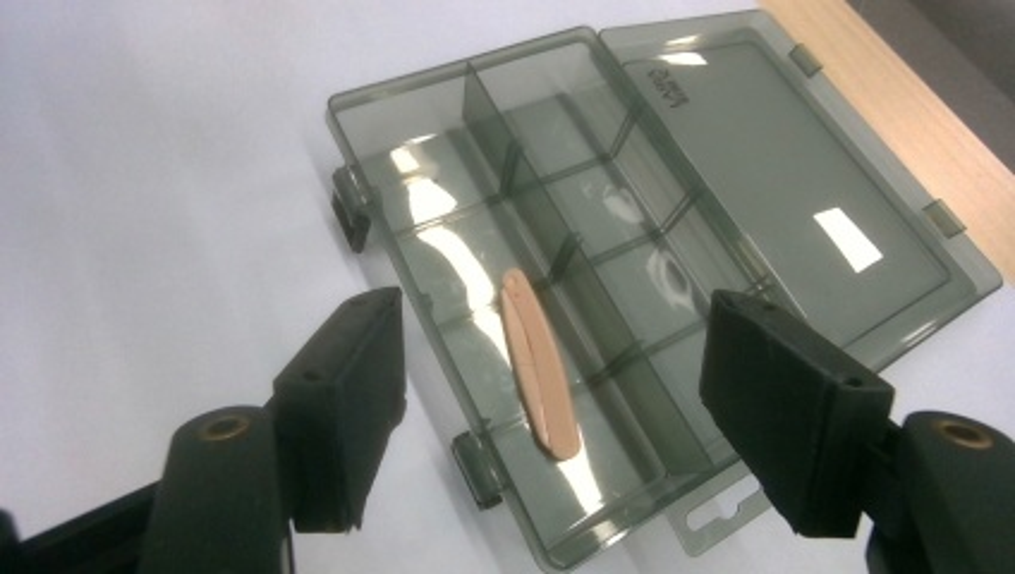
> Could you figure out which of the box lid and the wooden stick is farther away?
box lid
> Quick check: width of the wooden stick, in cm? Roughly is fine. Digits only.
2
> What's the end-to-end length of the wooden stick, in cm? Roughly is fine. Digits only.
8
